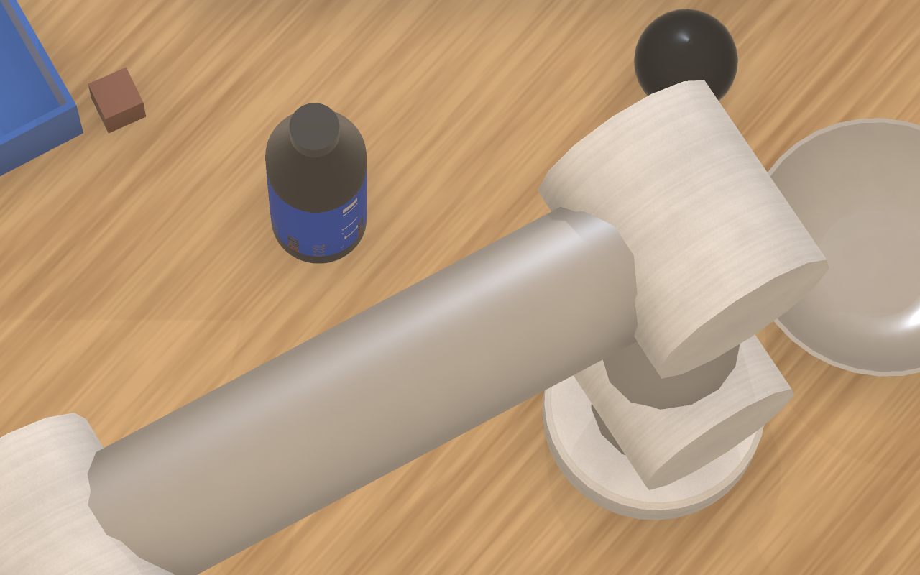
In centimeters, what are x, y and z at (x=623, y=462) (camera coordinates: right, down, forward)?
(10.2, 10.9, 209.4)

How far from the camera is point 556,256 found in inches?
67.30

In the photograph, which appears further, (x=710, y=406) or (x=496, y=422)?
(x=496, y=422)

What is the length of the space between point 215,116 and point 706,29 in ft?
1.062

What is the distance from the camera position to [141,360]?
2.142 metres

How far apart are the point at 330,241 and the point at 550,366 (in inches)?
16.96

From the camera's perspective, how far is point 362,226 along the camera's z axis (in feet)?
7.054

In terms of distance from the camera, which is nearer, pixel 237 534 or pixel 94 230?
pixel 237 534

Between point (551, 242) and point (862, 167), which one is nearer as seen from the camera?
point (551, 242)

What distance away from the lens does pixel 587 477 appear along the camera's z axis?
2.091 meters

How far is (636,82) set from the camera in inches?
86.87

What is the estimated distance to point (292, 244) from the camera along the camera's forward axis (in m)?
2.139

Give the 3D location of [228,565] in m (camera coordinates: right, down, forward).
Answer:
(-0.145, 0.174, 2.104)

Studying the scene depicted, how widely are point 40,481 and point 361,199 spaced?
45.4 centimetres

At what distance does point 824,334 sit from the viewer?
214.4 cm

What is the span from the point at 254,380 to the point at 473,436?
1.418 ft

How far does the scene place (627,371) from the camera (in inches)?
75.61
